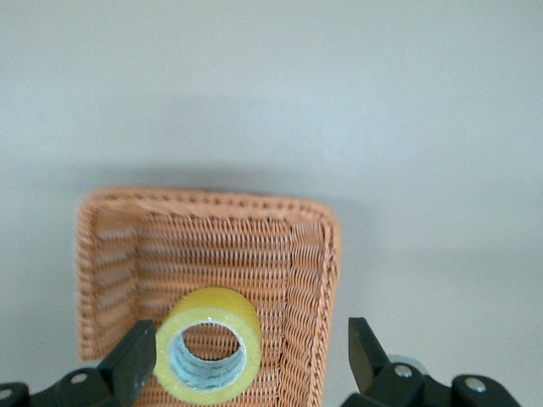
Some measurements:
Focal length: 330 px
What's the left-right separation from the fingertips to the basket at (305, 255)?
I'd say 4.5 cm to the right.
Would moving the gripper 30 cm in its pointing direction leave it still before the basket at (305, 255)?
No.
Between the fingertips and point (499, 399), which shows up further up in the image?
The fingertips are further up in the image.
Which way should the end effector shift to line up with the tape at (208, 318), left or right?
Going by the photo, left.
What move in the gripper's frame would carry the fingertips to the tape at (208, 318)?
Go 5.3 cm to the left, 7.3 cm down and 15.7 cm forward.
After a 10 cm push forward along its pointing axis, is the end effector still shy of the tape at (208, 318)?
Yes.
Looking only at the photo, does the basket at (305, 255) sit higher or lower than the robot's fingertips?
In the photo, the basket at (305, 255) appears higher than the robot's fingertips.
